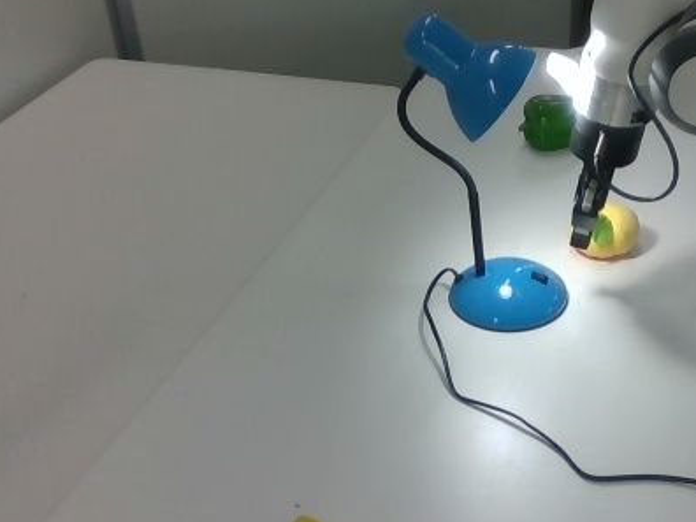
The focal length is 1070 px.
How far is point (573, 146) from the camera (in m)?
1.126
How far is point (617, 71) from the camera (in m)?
1.039
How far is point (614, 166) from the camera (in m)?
1.117
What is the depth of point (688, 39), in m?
0.929
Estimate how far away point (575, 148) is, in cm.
112.4
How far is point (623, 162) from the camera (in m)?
1.117
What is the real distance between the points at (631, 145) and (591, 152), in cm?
4.2
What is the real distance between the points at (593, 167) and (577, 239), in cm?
11.4
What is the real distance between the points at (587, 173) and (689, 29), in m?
0.215
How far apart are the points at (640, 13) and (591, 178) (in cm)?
19.2
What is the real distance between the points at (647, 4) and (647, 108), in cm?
11.5
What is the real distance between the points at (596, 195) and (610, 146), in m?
0.063
